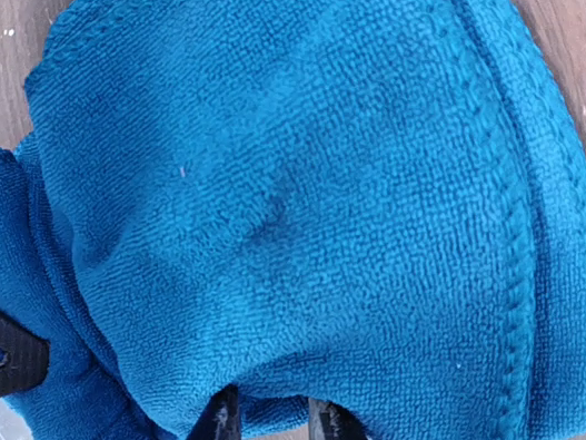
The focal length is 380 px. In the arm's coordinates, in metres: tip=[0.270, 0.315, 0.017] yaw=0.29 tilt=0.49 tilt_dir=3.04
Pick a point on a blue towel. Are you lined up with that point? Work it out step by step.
Blue towel: at (298, 181)
Where the gripper would land: (276, 403)
Offset right in the image ≈ 0.006 m
Offset up in the image ≈ 0.061 m
Image right, in the arm's axes = (cos(yaw), sin(yaw)) = (cos(0.29), sin(0.29)) = (0.958, 0.286)
Image up, in the arm's axes = (-sin(yaw), cos(yaw)) = (-0.286, 0.958)
Move = offset right · image right + offset up · image up = 0.006 · (0.958, 0.286) + 0.061 · (-0.286, 0.958) = (-0.012, 0.060) m
New position = tip + move = (0.270, 0.315) + (-0.012, 0.060) = (0.258, 0.375) m
Distance to move = √((-0.012)² + 0.060²) = 0.061 m
Lined up (within 0.02 m)? 0.061 ≥ 0.02, so no
